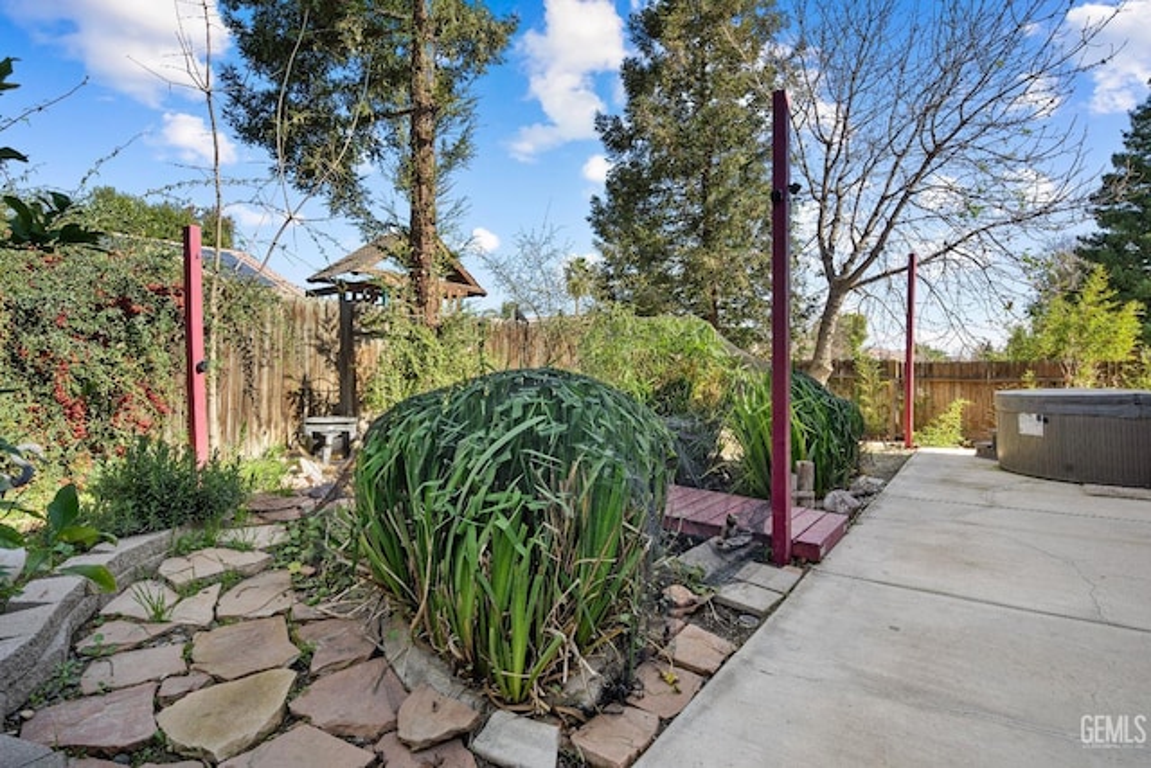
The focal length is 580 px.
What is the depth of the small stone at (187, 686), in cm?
157.5
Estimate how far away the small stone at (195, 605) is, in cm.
199.4
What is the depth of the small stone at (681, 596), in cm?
216.2
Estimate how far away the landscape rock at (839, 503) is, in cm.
347.9
